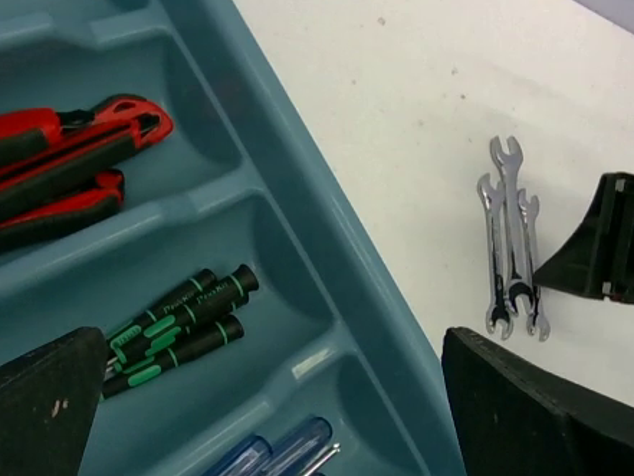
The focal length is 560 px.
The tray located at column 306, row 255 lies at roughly 361 mm from the camera.
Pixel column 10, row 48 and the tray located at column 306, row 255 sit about 201 mm from each other.
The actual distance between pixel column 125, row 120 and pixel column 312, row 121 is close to 170 mm.
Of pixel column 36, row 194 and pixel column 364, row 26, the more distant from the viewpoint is pixel column 364, row 26.
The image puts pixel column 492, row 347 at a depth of 126 mm.
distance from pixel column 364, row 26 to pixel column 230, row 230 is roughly 265 mm
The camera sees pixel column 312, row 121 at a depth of 469 mm.
